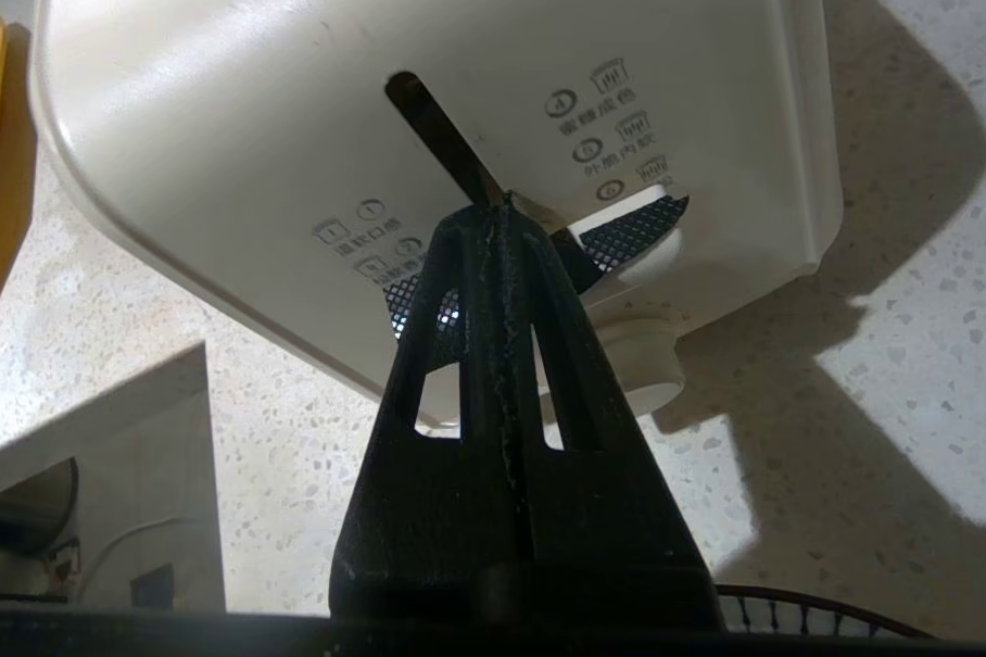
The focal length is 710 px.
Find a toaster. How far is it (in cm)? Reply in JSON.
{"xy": [345, 52], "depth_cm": 9.5}
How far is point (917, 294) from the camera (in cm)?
18.1
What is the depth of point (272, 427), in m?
0.26
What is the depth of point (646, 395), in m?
0.17
